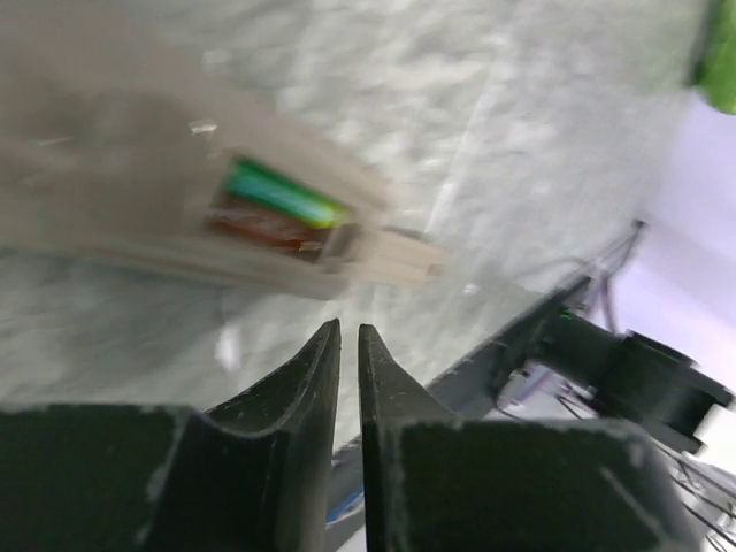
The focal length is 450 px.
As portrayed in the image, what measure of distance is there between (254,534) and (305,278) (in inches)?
3.55

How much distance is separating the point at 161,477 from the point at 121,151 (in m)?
0.08

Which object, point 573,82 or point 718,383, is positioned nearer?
point 573,82

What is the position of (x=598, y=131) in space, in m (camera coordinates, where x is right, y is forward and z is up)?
(0.176, 0.338, 0.111)

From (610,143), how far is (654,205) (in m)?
0.30

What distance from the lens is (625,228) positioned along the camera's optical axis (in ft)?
1.87

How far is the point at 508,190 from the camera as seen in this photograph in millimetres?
271

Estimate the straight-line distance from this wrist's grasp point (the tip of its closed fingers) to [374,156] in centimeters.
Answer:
6.9

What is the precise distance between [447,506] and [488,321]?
0.34m

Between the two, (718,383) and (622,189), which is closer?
(718,383)

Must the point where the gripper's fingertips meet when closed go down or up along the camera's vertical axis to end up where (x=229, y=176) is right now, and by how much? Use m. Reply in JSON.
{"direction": "up", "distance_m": 0.043}

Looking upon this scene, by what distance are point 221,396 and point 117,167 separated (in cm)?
10.2

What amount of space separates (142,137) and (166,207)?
0.053 feet

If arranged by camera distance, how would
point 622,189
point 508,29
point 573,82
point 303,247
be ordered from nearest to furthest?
point 303,247 → point 508,29 → point 573,82 → point 622,189

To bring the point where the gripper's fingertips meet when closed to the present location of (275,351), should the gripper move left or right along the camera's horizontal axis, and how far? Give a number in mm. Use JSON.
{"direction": "left", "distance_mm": 31}

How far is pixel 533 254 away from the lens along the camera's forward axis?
0.36 m

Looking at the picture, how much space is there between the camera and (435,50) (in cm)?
16.9

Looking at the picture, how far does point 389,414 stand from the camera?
7.7 cm

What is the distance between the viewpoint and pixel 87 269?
0.11 metres

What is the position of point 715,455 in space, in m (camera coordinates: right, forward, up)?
(0.283, 0.360, -0.143)

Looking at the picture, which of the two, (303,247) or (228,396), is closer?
(303,247)

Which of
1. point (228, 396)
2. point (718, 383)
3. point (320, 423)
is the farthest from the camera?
point (718, 383)

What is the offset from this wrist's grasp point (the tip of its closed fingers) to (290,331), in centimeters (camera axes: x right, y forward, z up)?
(-2.5, 3.5, -0.4)

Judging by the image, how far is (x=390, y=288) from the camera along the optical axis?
0.22 m

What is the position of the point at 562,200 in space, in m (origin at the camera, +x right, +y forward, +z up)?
(0.153, 0.350, 0.061)

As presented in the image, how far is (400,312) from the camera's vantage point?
0.798 ft

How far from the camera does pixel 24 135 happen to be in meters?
0.09
